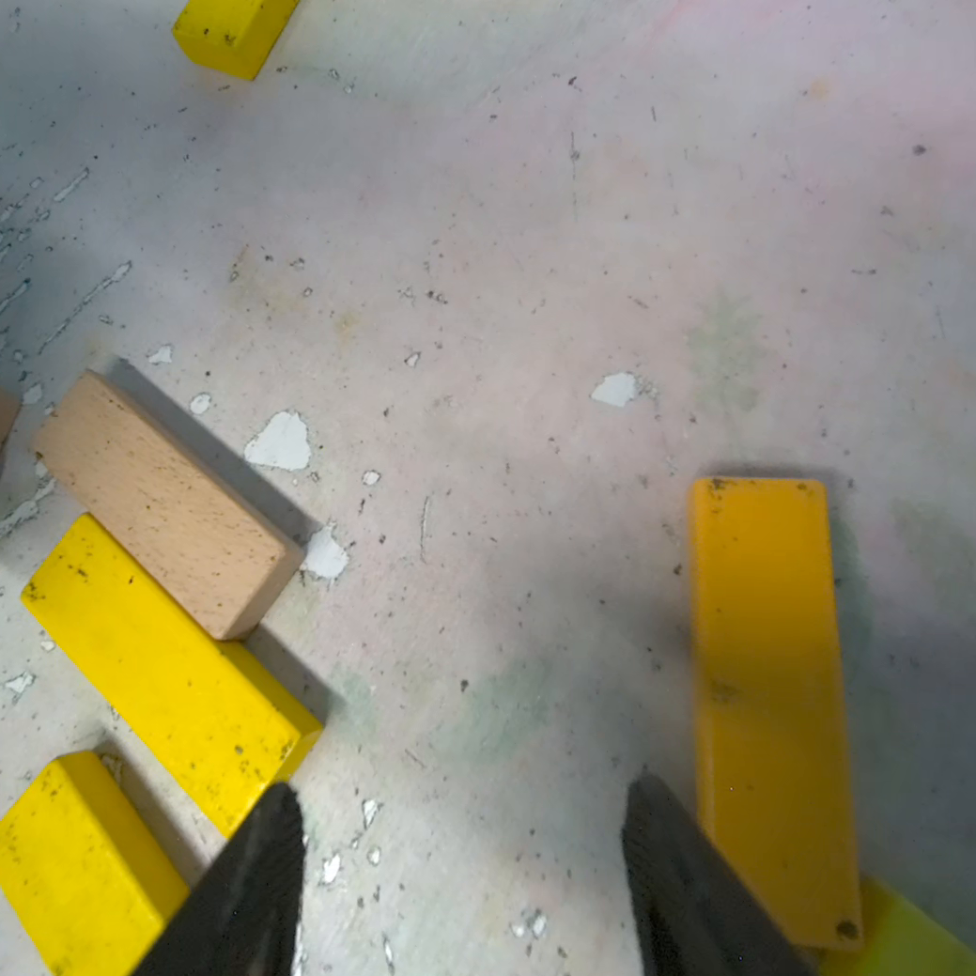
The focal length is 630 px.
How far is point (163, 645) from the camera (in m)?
0.170
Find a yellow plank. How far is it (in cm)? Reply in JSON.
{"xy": [92, 884], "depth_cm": 15.8}
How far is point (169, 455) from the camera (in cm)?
18.5
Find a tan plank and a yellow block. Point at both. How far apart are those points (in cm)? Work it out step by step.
Tan plank: at (205, 544), depth ≈ 17.6 cm
Yellow block: at (192, 692), depth ≈ 16.6 cm
Offset in the image plane ≈ 3.5 cm
Depth offset = 17.6 − 16.6 = 1.0 cm
Distance = √(offset in the image plane² + depth offset²) = √(3.5² + 1.0²) = 3.6 cm
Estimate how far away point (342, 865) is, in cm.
16.2
